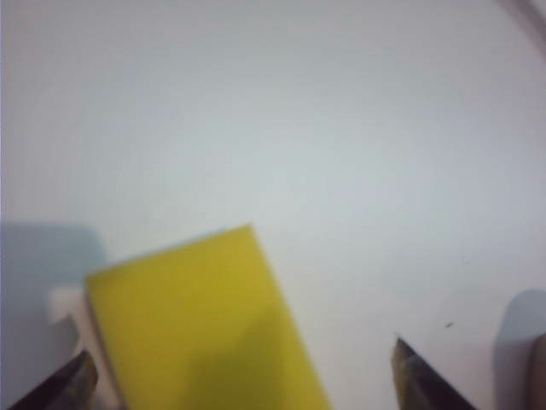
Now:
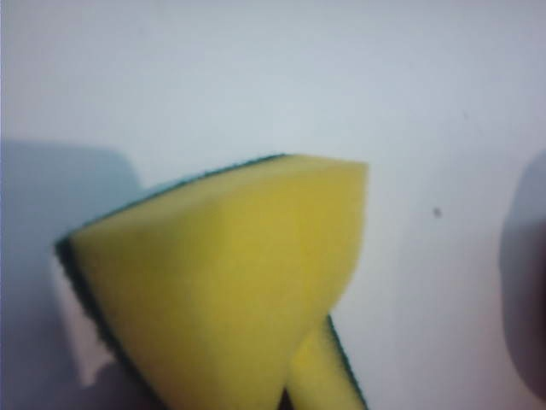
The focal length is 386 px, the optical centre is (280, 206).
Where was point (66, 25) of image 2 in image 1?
[252, 203]
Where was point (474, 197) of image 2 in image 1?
[474, 318]
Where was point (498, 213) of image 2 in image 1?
[491, 331]
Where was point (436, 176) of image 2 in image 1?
[447, 301]
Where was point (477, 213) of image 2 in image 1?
[475, 329]
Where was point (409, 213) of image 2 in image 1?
[430, 323]
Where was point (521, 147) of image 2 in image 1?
[507, 287]
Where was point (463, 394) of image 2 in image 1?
out of view
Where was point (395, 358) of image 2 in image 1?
out of view
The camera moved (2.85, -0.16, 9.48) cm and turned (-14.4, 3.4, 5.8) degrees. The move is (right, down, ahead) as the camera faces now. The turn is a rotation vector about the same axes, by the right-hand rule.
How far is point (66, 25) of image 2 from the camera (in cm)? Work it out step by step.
In image 1: (252, 203)
Lens distortion: small
With the camera's turn undone = (252, 203) rotated by (14.4, -3.4, -5.8) degrees = (222, 108)
Shift in x = 222 - 66 = 156 px
Pixels from centre = 222 - 280 = -58 px
Depth = (focal length * move right - pixels from centre * move ahead) / shift = (386 * 2.85 - (-58) * 9.48) / 156 = (1100.1 - (-549.84)) / 156 = 1649.94 / 156 = 10.6 cm
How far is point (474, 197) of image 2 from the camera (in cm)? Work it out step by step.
In image 1: (474, 318)
Lens distortion: small
With the camera's turn undone = (474, 318) rotated by (14.4, -3.4, -5.8) degrees = (445, 199)
Shift in x = 445 - 474 = -29 px
Pixels from centre = 445 - 280 = 165 px
Depth = (focal length * move right - pixels from centre * move ahead) / shift = (386 * 2.85 - 165 * 9.48) / (-29) = (1100.1 - 1564.2) / (-29) = -464.1 / (-29) = 16.0 cm
